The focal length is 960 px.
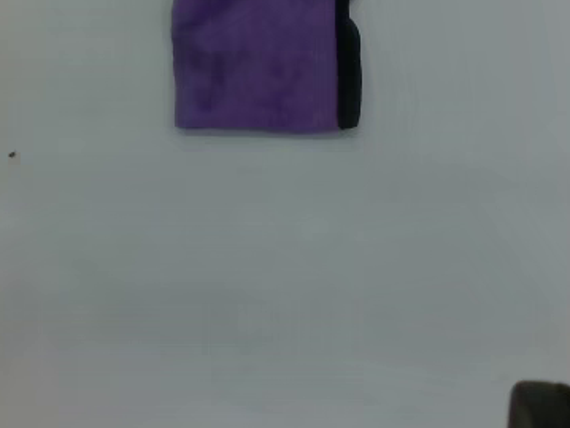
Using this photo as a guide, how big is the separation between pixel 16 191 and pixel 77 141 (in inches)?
1.83

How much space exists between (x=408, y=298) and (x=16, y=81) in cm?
27.9

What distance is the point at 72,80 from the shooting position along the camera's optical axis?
0.600m

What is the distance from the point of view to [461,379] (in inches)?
19.63

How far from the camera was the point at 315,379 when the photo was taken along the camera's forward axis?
1.642 feet

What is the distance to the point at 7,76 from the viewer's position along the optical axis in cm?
60.2

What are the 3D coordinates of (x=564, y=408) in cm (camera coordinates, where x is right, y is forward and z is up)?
(3.3, 11.7, -2.3)

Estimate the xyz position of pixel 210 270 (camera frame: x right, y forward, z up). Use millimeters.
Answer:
(-41, 533, -31)

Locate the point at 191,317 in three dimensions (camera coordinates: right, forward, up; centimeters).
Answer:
(-5.0, 51.9, -5.6)

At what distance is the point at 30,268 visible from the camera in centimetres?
53.6

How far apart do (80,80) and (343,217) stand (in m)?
0.191

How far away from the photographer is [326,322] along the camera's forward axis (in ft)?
1.692

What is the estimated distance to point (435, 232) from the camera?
541 millimetres

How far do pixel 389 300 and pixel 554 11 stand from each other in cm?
22.9

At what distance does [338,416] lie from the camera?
491 millimetres

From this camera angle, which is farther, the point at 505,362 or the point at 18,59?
the point at 18,59

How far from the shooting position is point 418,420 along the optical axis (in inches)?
19.25

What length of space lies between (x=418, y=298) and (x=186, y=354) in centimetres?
12.7

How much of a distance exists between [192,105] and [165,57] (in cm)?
4.4
